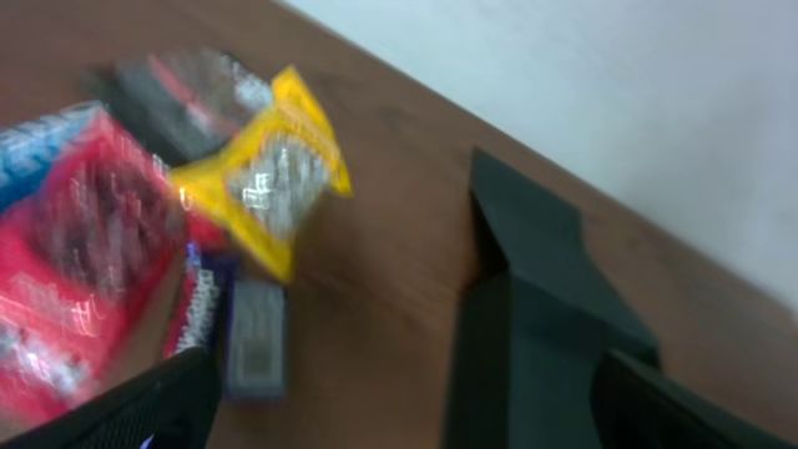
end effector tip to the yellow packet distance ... 25.0 cm
